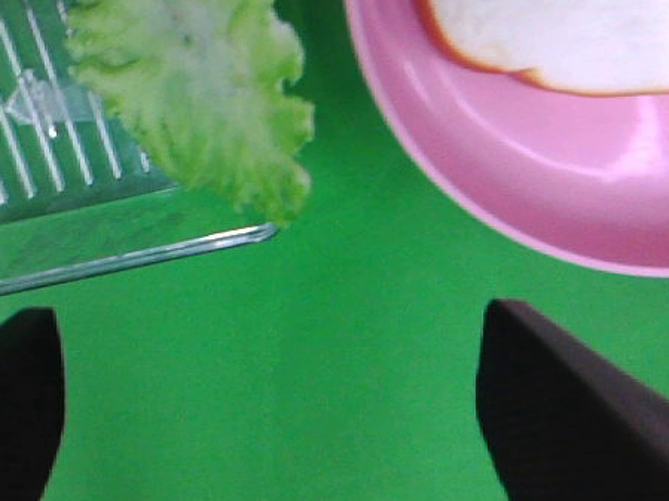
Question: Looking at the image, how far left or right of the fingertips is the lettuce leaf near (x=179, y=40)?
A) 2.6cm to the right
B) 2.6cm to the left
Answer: B)

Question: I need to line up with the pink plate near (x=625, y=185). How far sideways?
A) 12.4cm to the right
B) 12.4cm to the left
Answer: A)

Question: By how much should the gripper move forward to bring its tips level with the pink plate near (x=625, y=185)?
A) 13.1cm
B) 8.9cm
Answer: A)

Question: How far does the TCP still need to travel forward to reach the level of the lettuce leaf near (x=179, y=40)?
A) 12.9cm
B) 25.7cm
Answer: A)

